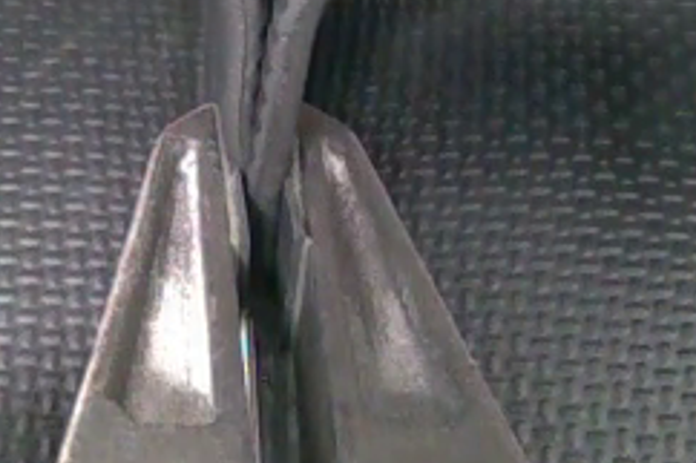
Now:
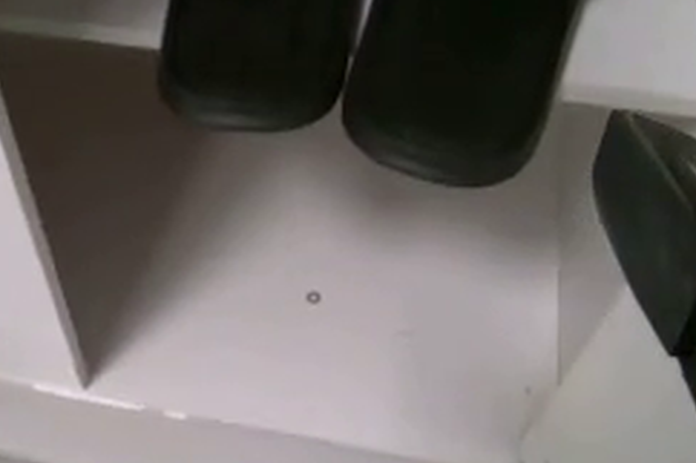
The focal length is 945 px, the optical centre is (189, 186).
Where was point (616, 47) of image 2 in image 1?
out of view
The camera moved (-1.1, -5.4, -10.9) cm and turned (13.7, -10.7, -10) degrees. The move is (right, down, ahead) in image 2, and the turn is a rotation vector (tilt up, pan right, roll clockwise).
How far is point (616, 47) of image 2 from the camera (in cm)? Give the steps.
In image 1: out of view, so can't triangulate
Estimated depth ≈ 36.1 cm
